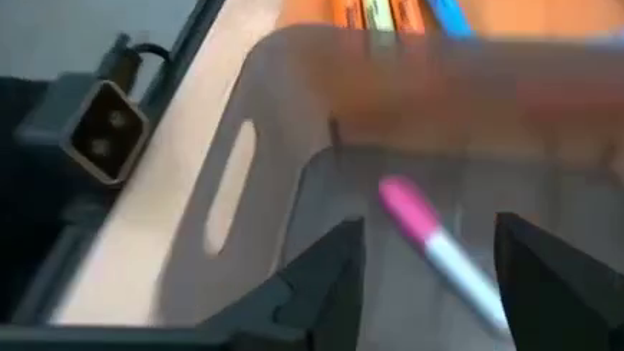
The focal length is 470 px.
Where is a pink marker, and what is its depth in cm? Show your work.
Pixel: (438, 237)
Edges: (433, 267), (461, 244)
Size in pixels = √((461 − 433)² + (267 − 244)²) = 36 px
Physical size ≈ 1.7 cm
Distance from the camera = focal length × physical size ÷ size in pixels = 470 × 1.7 ÷ 36 = 22.2 cm
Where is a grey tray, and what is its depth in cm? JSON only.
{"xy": [279, 79], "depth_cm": 20.3}
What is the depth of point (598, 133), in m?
0.227
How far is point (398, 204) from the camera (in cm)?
23.1
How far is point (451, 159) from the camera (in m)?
0.245
